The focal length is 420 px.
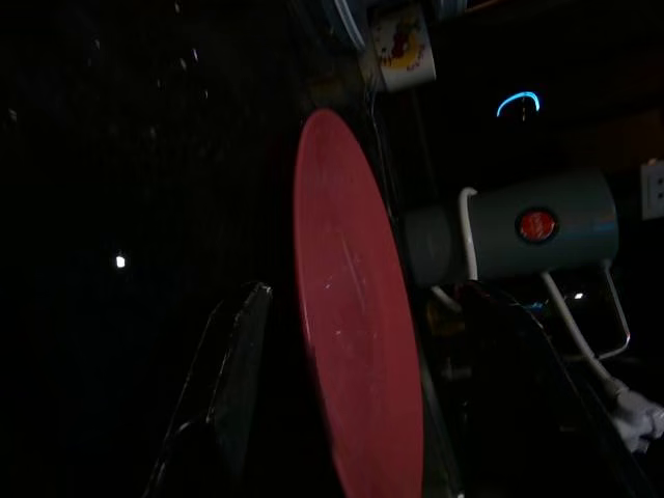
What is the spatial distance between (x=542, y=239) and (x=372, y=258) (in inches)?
12.89

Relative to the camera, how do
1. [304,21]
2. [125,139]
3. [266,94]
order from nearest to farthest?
[125,139]
[266,94]
[304,21]

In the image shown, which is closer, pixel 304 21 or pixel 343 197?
pixel 343 197

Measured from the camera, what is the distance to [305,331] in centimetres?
11.4

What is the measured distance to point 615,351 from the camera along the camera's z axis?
21.31 inches

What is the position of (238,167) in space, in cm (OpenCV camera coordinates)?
(-3.4, -2.8, 15.5)

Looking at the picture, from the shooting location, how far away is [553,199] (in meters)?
0.522

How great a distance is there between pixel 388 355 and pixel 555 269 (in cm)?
36.6

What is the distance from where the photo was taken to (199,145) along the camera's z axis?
0.137 meters

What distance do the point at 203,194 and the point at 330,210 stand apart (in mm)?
111

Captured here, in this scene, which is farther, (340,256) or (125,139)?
(340,256)

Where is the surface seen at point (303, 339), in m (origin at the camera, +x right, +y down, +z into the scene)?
(-0.008, 0.026, 0.113)

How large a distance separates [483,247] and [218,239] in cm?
46.7

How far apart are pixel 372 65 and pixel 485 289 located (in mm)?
463

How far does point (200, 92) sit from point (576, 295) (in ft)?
1.964

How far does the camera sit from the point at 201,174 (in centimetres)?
13.4

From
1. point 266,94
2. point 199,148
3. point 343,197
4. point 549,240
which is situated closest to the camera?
point 199,148

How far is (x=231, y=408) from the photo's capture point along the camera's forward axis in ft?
0.223

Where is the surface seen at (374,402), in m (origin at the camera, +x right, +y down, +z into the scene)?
(0.024, 0.087, 0.231)

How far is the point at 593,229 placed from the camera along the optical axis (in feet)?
1.650

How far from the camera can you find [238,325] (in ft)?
0.265

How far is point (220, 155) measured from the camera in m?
0.146
